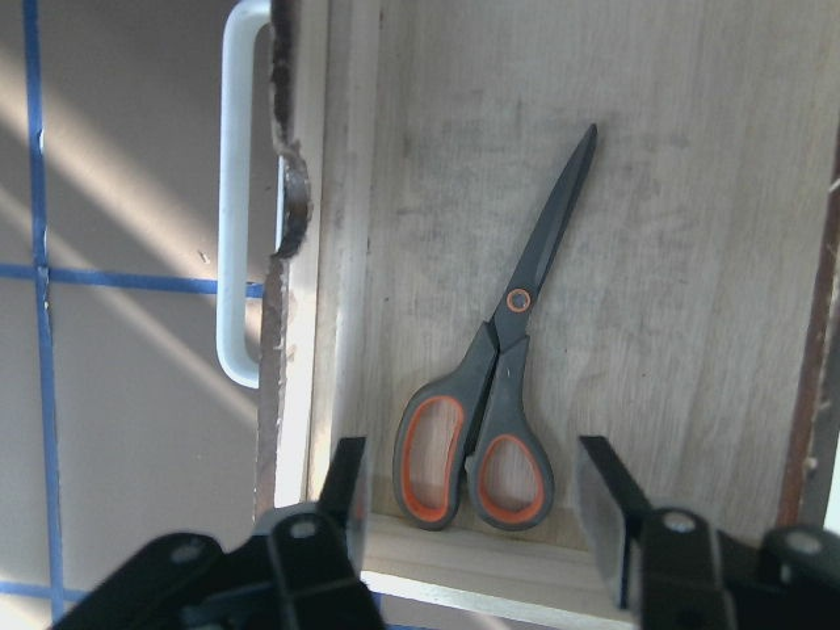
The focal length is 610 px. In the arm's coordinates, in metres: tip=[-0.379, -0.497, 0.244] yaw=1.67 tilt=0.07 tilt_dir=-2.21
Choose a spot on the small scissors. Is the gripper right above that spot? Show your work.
Small scissors: at (479, 397)
Going straight down, the gripper lands at: (476, 357)
Offset right in the image ≈ 0.001 m
Offset up in the image ≈ -0.018 m
Image right, in the arm's axes = (cos(yaw), sin(yaw)) = (cos(1.67), sin(1.67)) = (-0.099, 0.995)
Image up, in the arm's axes = (-sin(yaw), cos(yaw)) = (-0.995, -0.099)
Move = offset right × image right + offset up × image up = 0.001 × (-0.099, 0.995) + (-0.018) × (-0.995, -0.099) = (0.018, 0.003) m
New position = tip + move = (-0.379, -0.497) + (0.018, 0.003) = (-0.361, -0.494) m
Distance to move = √(0.018² + 0.003²) = 0.018 m
Lined up (within 0.02 m)? 0.018 < 0.02, so yes
